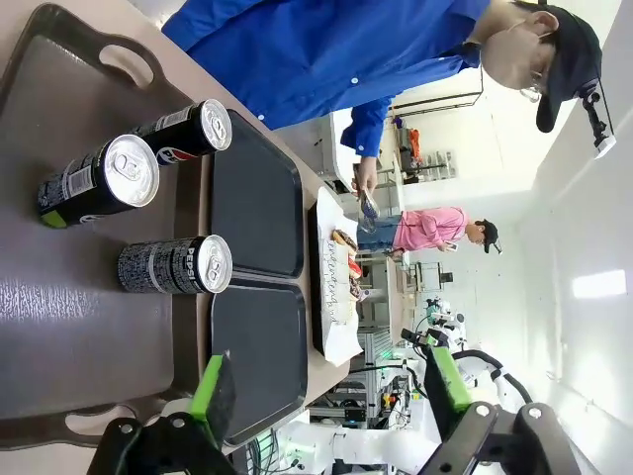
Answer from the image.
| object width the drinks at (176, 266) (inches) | 2 |
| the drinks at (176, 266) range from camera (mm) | 291 |
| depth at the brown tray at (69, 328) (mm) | 267 |
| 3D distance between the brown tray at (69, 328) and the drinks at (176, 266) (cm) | 12 |
